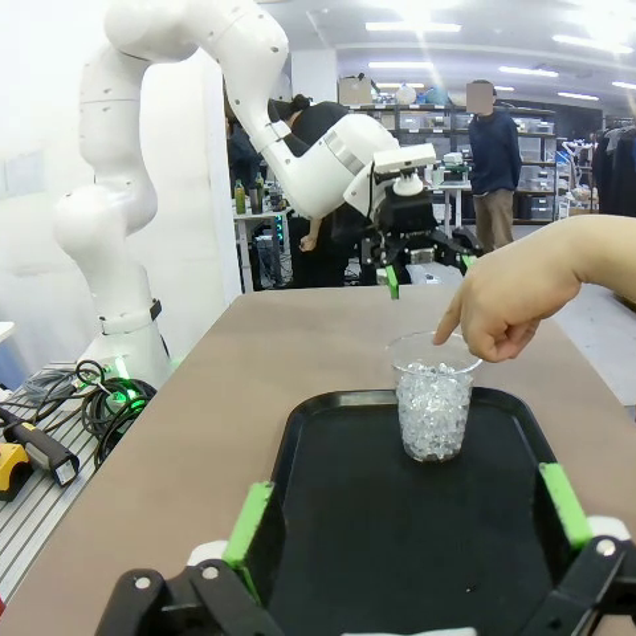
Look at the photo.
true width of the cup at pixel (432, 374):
6.3 centimeters.
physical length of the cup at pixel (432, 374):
11.8 centimeters.
